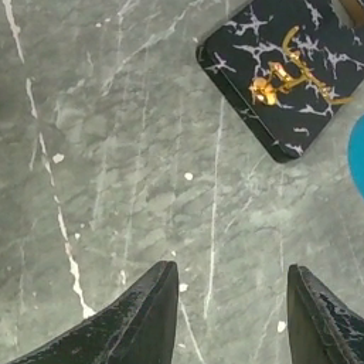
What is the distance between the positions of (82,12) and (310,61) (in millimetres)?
231

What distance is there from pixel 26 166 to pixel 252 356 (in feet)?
0.801

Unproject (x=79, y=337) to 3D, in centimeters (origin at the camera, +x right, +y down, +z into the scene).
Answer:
(-1.7, 2.7, 9.6)

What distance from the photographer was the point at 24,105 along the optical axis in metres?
0.425

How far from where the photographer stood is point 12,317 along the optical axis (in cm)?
38.7

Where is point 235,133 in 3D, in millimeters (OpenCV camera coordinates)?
(51, -44, 516)

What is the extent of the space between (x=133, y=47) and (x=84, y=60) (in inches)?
1.90

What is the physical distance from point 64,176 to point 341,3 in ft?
1.222

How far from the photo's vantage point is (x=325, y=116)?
0.552 meters

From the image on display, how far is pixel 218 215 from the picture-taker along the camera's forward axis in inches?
19.19

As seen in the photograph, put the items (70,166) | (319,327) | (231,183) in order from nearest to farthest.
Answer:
(319,327)
(70,166)
(231,183)

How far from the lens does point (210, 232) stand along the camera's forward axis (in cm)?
47.9

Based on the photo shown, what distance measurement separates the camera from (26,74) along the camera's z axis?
0.432m

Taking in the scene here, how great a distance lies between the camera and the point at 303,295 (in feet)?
0.392

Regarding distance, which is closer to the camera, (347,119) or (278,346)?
(278,346)

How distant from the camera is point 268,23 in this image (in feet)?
1.775

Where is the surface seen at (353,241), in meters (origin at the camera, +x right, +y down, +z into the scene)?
(0.178, 0.062, 0.560)

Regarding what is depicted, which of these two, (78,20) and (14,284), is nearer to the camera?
(14,284)

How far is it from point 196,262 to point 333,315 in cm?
36.4

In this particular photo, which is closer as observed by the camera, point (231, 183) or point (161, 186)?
point (161, 186)

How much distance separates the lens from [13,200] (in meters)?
0.406

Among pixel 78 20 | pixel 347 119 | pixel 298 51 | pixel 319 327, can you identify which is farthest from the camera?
pixel 347 119

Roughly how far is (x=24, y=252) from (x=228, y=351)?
0.187 m
